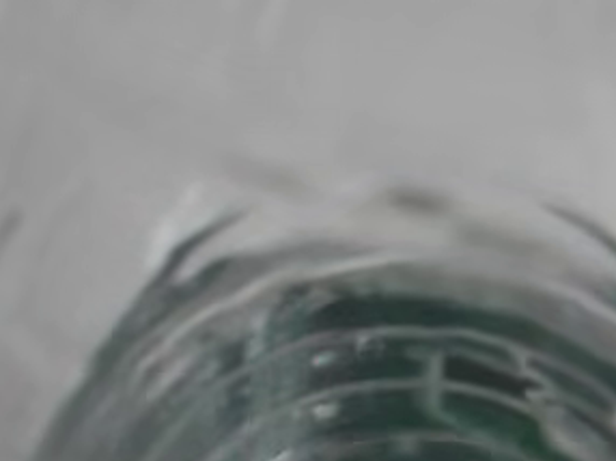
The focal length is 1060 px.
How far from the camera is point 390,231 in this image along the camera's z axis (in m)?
0.263

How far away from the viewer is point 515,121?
11.94 inches

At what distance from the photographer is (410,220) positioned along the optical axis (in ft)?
0.875

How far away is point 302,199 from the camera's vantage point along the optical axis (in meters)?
0.274

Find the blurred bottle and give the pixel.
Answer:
[431, 401]

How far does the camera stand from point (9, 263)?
0.262 metres

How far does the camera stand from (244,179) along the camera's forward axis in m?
0.282

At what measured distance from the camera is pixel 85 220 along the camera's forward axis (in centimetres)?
27.3

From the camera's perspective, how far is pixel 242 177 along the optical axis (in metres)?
0.282
